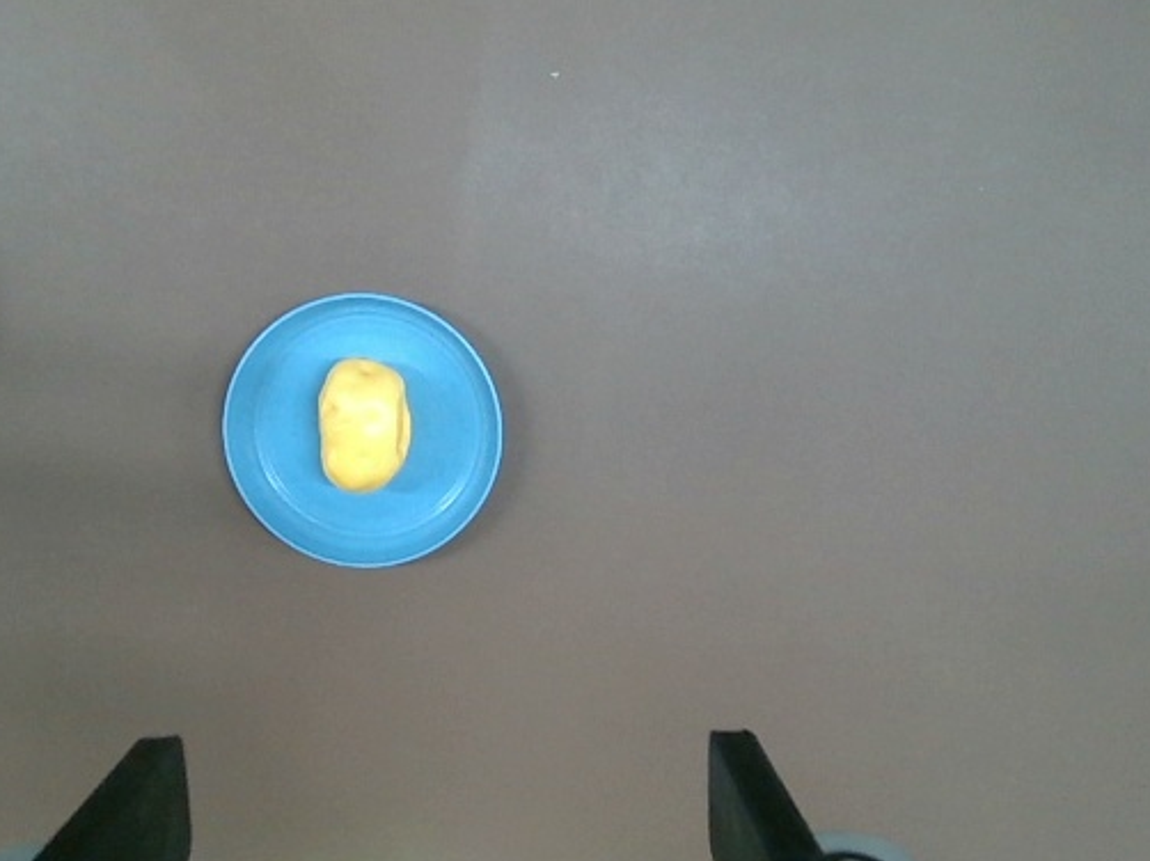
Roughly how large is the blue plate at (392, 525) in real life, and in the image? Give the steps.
Actual size: about 20.0 cm
Edges: (223, 430), (500, 430)
Apparent size = 500 - 223 = 277 px
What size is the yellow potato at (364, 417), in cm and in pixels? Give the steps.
Actual size: about 9.0 cm
Edges: (364, 360), (364, 491)
Apparent size = 491 - 360 = 131 px
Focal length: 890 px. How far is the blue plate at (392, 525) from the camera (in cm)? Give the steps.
Distance from the camera = focal length * actual size / apparent size = 890 * 20.0 / 277 = 64.3 cm
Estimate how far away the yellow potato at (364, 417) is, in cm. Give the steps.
Distance from the camera = focal length * actual size / apparent size = 890 * 9.0 / 131 = 61.1 cm
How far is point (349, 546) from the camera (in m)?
0.658
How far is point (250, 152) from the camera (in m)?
0.624
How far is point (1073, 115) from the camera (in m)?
0.622
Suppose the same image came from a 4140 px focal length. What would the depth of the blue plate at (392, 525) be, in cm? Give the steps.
Distance from the camera = focal length * actual size / apparent size = 4140 * 20.0 / 277 = 298.9 cm
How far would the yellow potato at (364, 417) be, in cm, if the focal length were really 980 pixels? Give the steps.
Distance from the camera = focal length * actual size / apparent size = 980 * 9.0 / 131 = 67.3 cm
